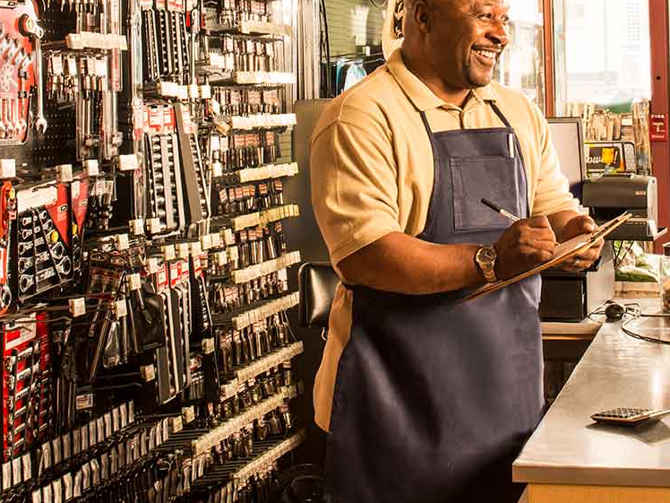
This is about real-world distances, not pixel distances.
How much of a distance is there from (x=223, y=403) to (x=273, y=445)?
0.54m

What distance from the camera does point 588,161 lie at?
309 inches

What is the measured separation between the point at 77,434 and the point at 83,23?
1080 mm

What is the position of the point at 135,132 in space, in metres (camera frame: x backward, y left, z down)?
(-3.72, 0.56, -0.34)

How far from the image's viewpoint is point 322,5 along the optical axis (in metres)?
5.58

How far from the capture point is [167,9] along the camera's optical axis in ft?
13.1

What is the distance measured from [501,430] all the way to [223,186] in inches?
72.2

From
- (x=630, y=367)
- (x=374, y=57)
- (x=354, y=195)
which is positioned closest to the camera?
(x=354, y=195)

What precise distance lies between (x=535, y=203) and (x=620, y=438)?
32.4 inches

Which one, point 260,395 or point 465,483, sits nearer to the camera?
point 465,483

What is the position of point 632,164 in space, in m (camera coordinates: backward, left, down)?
(-7.68, -1.74, -0.51)

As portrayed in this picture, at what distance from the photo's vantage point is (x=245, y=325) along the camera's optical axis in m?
4.56

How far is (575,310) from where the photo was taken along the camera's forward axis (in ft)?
14.4

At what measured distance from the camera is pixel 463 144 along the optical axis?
293 cm

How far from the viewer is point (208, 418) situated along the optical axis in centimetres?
432

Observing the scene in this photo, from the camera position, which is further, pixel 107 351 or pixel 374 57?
pixel 374 57

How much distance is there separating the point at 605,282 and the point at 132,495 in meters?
1.94

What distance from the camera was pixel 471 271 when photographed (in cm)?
271

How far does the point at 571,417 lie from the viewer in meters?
2.78

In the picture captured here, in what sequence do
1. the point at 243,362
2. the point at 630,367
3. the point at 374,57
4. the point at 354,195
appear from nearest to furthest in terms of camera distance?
the point at 354,195
the point at 630,367
the point at 243,362
the point at 374,57

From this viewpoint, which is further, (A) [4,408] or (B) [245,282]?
(B) [245,282]

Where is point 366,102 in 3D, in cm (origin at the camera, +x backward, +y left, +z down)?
(-285, -7, -32)

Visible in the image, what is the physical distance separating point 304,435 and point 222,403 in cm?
97
